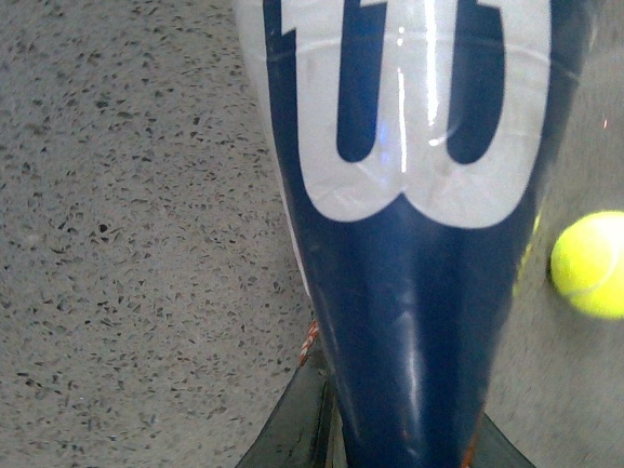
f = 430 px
nearest to cam (the point at (203, 452)|the point at (387, 459)): the point at (387, 459)
the point at (594, 83) farther than the point at (132, 39) by: 19.6 cm
the navy can at (405, 201) range from camera: 6.0 cm
closer to camera (the point at (362, 200) vs the point at (38, 144)): the point at (362, 200)
depth to the point at (227, 283): 17.2 cm
the navy can at (405, 201) to the point at (203, 452) straight line: 14.4 cm
